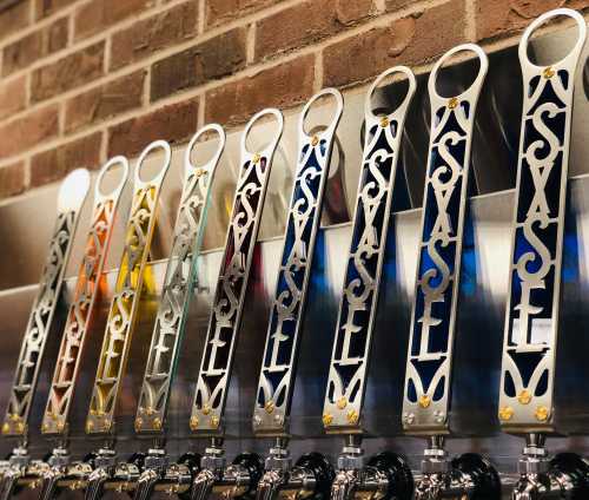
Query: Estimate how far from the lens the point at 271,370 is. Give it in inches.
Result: Approximately 61.3 inches.
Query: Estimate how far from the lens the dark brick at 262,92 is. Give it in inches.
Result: Approximately 73.5 inches.
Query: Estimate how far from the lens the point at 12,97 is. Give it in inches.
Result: Approximately 91.2 inches.
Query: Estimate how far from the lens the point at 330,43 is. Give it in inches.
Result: Approximately 70.8 inches.
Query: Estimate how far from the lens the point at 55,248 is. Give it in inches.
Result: Approximately 75.4 inches.
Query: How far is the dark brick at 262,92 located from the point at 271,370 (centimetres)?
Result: Approximately 43.1 centimetres.
